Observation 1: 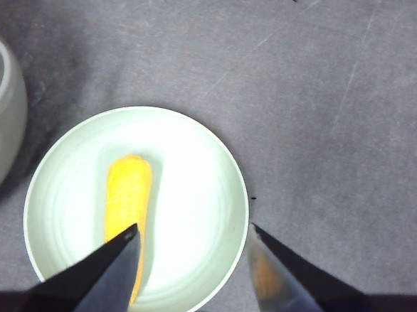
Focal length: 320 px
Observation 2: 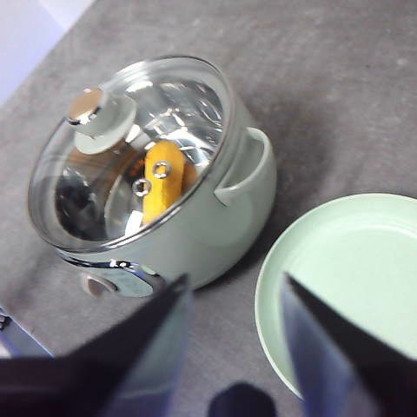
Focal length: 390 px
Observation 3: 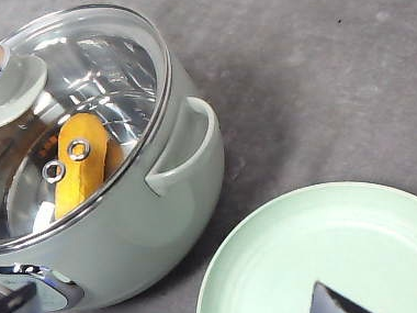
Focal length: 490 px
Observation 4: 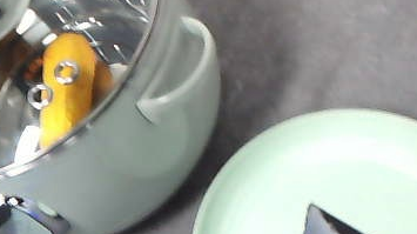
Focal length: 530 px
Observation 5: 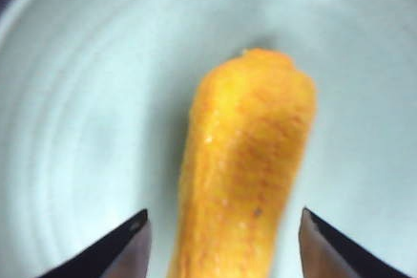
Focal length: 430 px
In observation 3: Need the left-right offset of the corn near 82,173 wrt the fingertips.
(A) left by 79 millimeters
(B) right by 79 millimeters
(A)
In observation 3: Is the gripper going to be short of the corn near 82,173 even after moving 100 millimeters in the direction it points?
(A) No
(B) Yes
(B)
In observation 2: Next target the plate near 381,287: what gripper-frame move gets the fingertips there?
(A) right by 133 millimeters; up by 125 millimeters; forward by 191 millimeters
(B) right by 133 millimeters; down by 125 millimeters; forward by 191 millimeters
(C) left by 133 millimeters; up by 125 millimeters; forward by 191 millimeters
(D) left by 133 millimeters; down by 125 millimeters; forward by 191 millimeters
(B)
